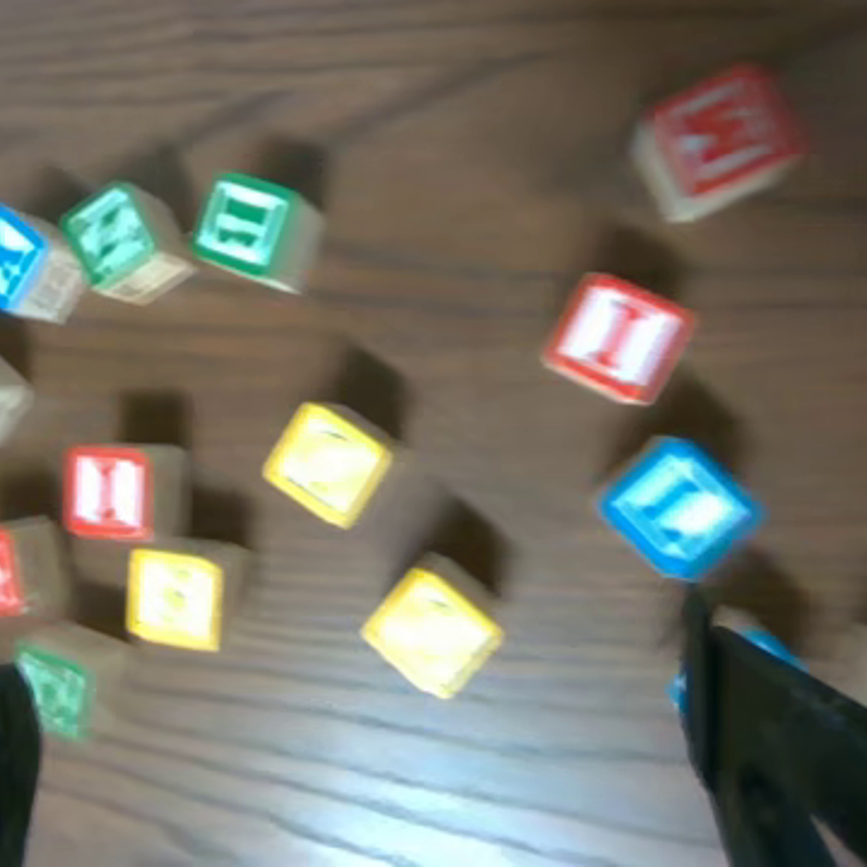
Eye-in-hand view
Prompt: How much farther forward along the tool axis is the blue block @ (1, 256) than the fingertips? Roughly is fine. Don't use digits.
Response: Twenty-one centimetres

Prompt: Compute the x-y correction (tool frame, no approach) needed to point the gripper at the blue block @ (1, 256). Roughly is fine. Don't use digits.
Response: Twelve centimetres to the left, then one centimetre up

Prompt: Tell me the gap between the fingertips and the yellow block @ (328, 466). Roughly is fine. Don't use digits.
Response: Sixteen centimetres

